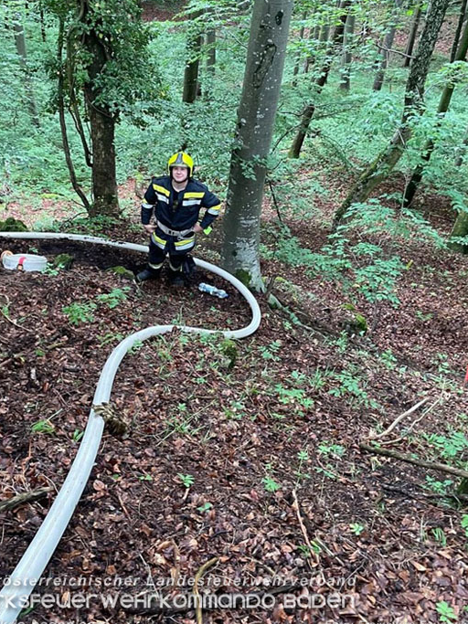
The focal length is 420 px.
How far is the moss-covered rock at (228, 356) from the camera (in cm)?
419.5
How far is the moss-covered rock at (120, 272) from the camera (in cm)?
534.0
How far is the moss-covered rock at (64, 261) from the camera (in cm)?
524.2
